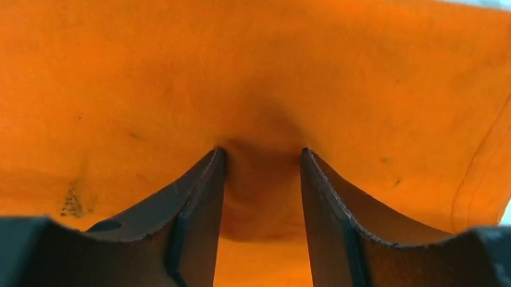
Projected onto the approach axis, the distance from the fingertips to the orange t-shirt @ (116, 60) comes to 18 mm.
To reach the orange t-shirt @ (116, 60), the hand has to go left.
